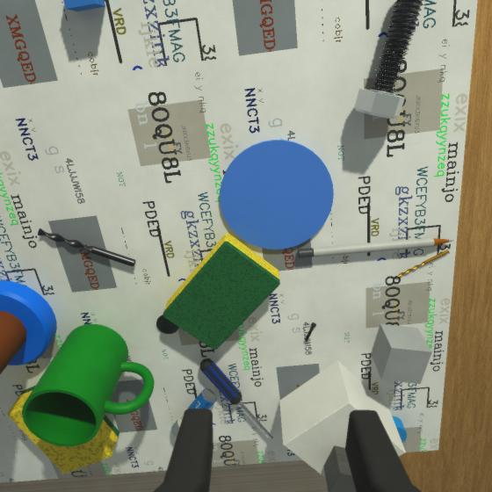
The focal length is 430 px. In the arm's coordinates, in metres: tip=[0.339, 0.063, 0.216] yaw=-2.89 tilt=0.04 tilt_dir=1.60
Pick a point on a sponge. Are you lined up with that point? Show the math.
Sponge: pixel (221, 292)
Going straight down, the gripper lands at: (261, 178)
Gap right in the image ≈ -0.034 m
Gap up in the image ≈ -0.101 m
Image right, in the arm's axes = (cos(yaw), sin(yaw)) = (cos(-2.89), sin(-2.89)) = (-0.969, -0.249)
Image up, in the arm's axes = (-sin(yaw), cos(yaw)) = (0.249, -0.969)
Move = gap right * image right + gap up * image up = -0.034 * (-0.969, -0.249) + (-0.101) * (0.249, -0.969) = (0.008, 0.106) m
New position = tip + move = (0.339, 0.063) + (0.008, 0.106) = (0.347, 0.169) m
Distance to move = sqrt(0.008^2 + 0.106^2) = 0.106 m
Lined up (within 0.02 m)? 0.106 >= 0.02, so no
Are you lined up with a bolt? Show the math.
Bolt: pixel (391, 61)
Going straight down, the gripper lands at: (261, 178)
Gap right in the image ≈ 0.092 m
Gap up in the image ≈ 0.092 m
Image right, in the arm's axes = (cos(yaw), sin(yaw)) = (cos(-2.89), sin(-2.89)) = (-0.969, -0.249)
Image up, in the arm's axes = (-sin(yaw), cos(yaw)) = (0.249, -0.969)
Move = gap right * image right + gap up * image up = 0.092 * (-0.969, -0.249) + 0.092 * (0.249, -0.969) = (-0.066, -0.112) m
New position = tip + move = (0.339, 0.063) + (-0.066, -0.112) = (0.273, -0.049) m
Distance to move = sqrt((-0.066)^2 + (-0.112)^2) = 0.130 m
Lined up (within 0.02 m)? 0.130 >= 0.02, so no
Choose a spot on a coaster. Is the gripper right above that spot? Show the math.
Coaster: pixel (276, 194)
Going straight down, the gripper lands at: (261, 178)
Gap right in the image ≈ 0.014 m
Gap up in the image ≈ -0.015 m
Image right, in the arm's axes = (cos(yaw), sin(yaw)) = (cos(-2.89), sin(-2.89)) = (-0.969, -0.249)
Image up, in the arm's axes = (-sin(yaw), cos(yaw)) = (0.249, -0.969)
Move = gap right * image right + gap up * image up = 0.014 * (-0.969, -0.249) + (-0.015) * (0.249, -0.969) = (-0.017, 0.011) m
New position = tip + move = (0.339, 0.063) + (-0.017, 0.011) = (0.322, 0.074) m
Distance to move = sqrt((-0.017)^2 + 0.011^2) = 0.02025 m
Lined up (within 0.02 m)? 0.02025 >= 0.02, so no
